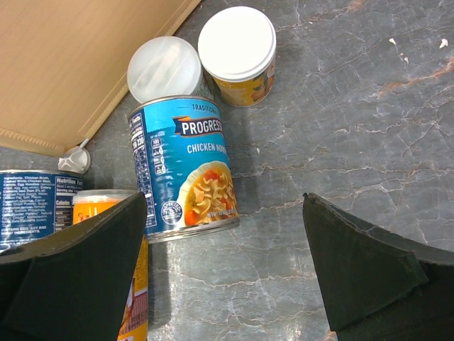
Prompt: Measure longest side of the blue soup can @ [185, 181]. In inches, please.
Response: 4.3 in

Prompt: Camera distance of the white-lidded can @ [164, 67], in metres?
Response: 0.240 m

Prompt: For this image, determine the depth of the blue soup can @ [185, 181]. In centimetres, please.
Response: 21.0 cm

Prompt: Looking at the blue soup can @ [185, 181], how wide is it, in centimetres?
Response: 7.7 cm

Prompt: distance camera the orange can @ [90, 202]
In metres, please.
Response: 0.239 m

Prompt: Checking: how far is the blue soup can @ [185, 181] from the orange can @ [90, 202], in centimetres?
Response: 9.4 cm

